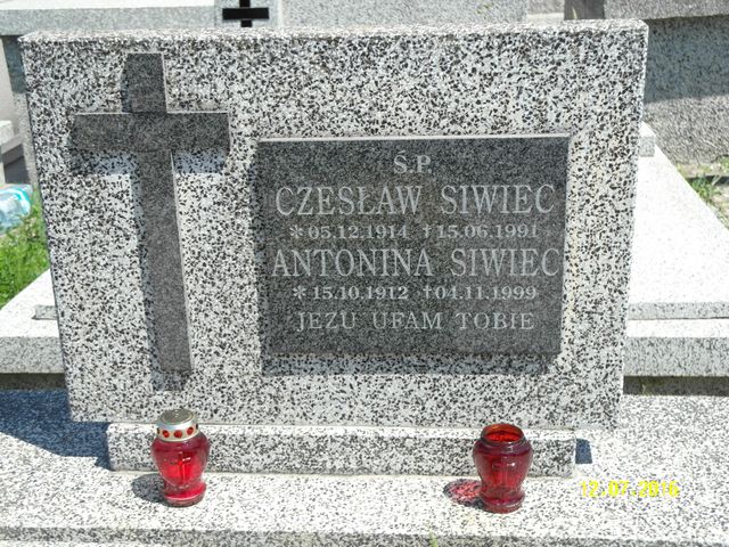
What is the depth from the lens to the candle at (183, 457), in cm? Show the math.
Opposite edges: (180, 408), (180, 506)
Actual size parallel to the image plane: about 13.5 cm
Apparent size = 506 - 408 = 98 px
Focal length: about 1030 px
Depth = focal length * actual size / apparent size = 1030 * 13.5 / 98 = 141.9 cm
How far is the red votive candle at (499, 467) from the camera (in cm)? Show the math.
Opposite edges: (502, 423), (502, 513)
Actual size parallel to the image plane: about 12.1 cm
Apparent size = 513 - 423 = 90 px
Depth = focal length * actual size / apparent size = 1030 * 12.1 / 90 = 138.5 cm
